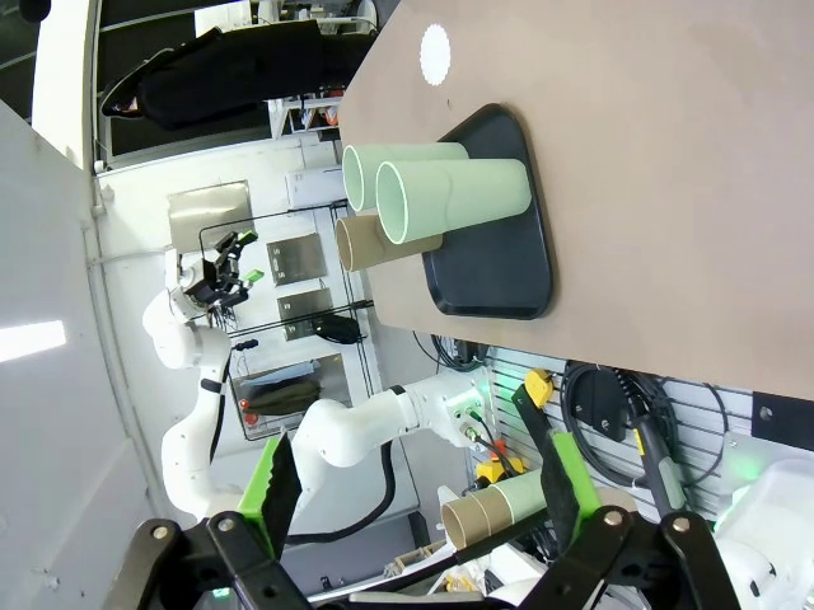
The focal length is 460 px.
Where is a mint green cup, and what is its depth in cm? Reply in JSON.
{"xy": [425, 197], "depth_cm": 43.6}
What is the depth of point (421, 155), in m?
0.566
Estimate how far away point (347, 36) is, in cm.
219.9
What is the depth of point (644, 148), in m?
0.337
